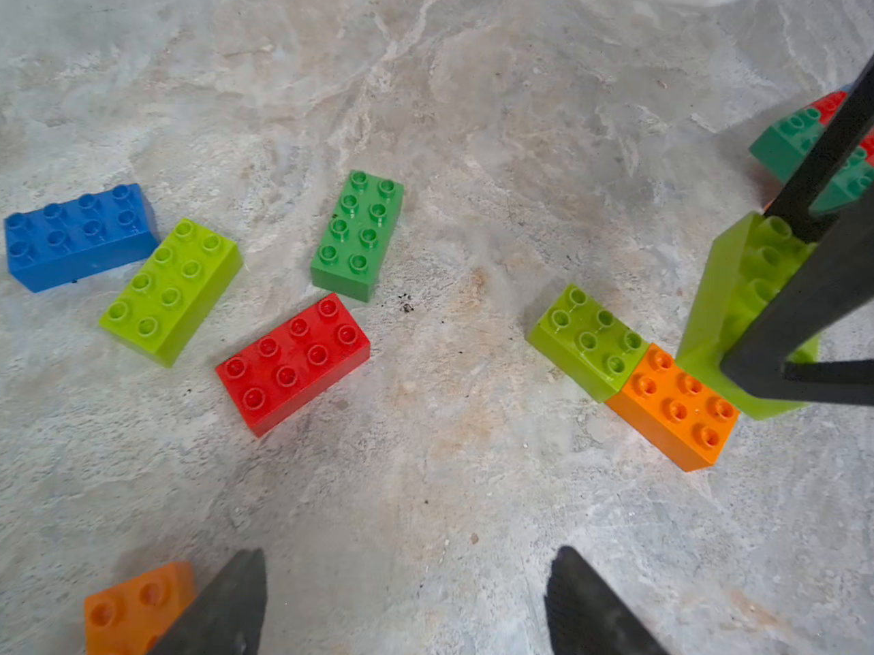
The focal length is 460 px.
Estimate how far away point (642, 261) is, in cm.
26.0
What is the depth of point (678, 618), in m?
0.185
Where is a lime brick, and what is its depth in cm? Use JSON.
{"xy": [169, 297], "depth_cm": 20.8}
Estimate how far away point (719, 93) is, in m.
0.328
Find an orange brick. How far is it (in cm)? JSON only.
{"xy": [678, 413], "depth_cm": 20.3}
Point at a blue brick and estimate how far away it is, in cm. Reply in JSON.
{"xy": [92, 235], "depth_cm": 21.6}
